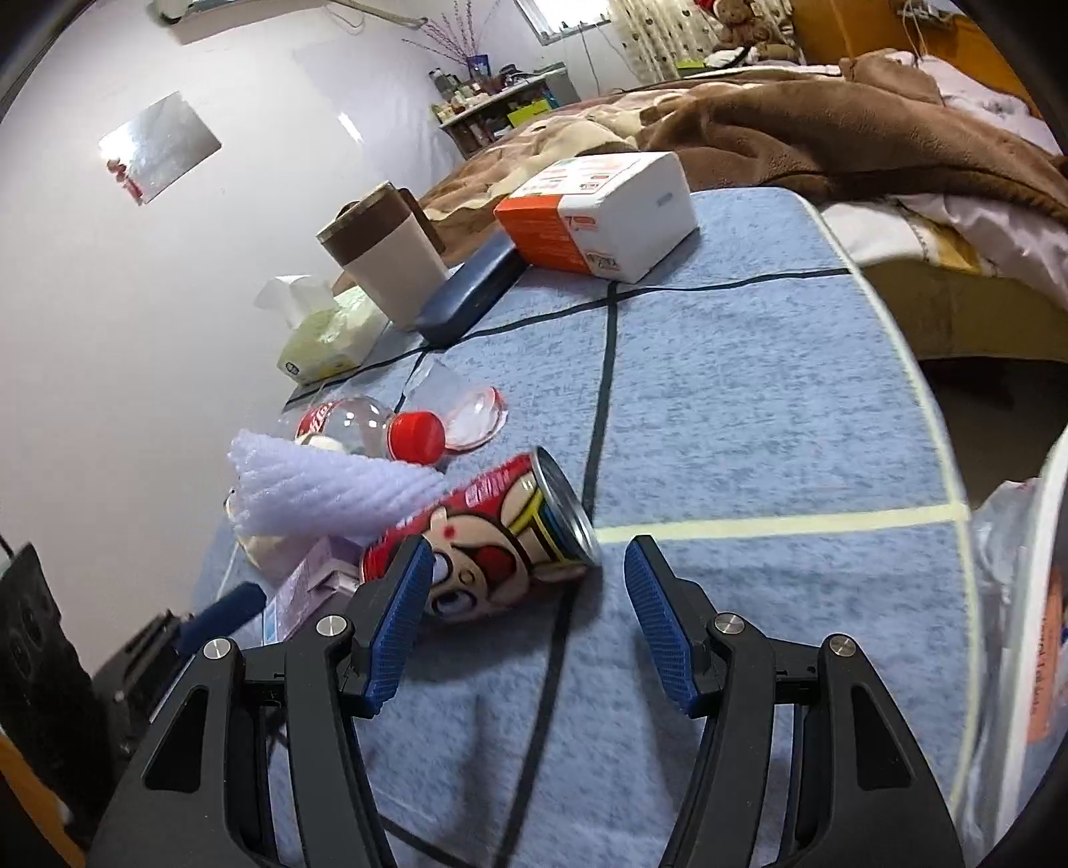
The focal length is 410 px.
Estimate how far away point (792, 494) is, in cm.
12.7
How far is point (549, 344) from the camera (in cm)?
25.3
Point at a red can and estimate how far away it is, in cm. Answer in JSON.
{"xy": [517, 525], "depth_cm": 12.8}
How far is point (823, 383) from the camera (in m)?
0.144
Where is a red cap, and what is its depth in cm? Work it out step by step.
Location: (417, 435)
Edge pixels: (387, 438), (444, 438)
Size in pixels = 444 - 387 = 57 px
Real size ≈ 3.1 cm
Depth = focal length × real size / size in pixels = 410 × 3.1 / 57 = 22.3 cm
